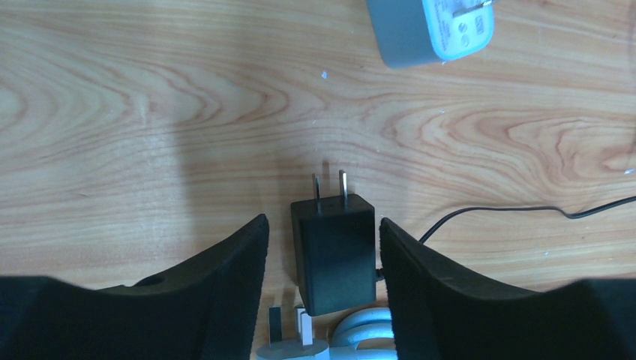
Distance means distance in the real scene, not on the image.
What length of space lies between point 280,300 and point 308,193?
2.32 inches

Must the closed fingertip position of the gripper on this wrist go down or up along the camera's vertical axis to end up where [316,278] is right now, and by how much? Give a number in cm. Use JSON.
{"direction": "down", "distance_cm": 2.4}

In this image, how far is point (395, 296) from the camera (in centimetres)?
11.5

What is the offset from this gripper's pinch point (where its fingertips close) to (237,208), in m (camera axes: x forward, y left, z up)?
(0.002, 0.040, 0.007)

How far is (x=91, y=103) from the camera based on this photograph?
0.126m

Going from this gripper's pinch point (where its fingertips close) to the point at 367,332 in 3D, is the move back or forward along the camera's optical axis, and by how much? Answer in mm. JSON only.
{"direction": "forward", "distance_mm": 23}

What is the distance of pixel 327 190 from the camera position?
161 millimetres

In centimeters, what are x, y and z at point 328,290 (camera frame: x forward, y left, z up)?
(14.6, -0.2, -4.8)

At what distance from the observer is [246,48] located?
5.36 inches

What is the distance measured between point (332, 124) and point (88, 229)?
0.381 ft

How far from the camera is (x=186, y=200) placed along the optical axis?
0.145m

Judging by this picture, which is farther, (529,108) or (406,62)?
(529,108)

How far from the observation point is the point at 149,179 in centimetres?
13.8

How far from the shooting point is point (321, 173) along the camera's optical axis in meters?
0.158

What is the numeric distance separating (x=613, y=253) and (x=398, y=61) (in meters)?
0.225

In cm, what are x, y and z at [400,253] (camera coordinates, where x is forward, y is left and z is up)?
(10.7, -2.5, -2.3)

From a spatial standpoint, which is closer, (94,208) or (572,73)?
(94,208)

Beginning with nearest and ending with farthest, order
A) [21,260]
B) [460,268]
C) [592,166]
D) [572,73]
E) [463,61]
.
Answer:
[460,268], [21,260], [463,61], [572,73], [592,166]

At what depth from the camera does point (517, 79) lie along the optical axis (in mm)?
175

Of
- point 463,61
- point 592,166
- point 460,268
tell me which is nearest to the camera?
point 460,268

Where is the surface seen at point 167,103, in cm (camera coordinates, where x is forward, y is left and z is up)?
(13.3, 6.5, 3.3)

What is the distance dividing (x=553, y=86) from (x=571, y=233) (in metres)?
0.101

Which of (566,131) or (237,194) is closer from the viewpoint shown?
(237,194)

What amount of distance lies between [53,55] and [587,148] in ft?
0.919

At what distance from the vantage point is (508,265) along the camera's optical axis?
0.680 feet

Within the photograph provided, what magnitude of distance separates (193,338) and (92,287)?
112mm

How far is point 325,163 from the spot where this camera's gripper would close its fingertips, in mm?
29
